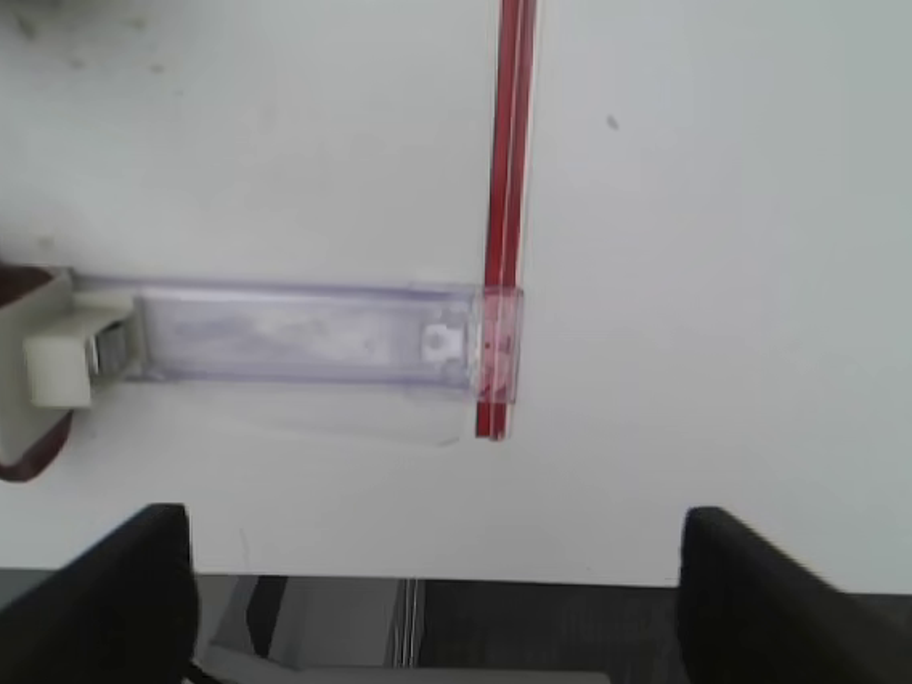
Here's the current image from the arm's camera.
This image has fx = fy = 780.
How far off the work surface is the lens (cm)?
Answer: 24.5
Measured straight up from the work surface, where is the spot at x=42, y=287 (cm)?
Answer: 2.8
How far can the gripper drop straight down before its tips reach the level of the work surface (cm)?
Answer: 14.2
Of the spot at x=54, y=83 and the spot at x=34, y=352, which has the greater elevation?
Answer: spot at x=34, y=352
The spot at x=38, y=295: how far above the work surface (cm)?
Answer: 3.2
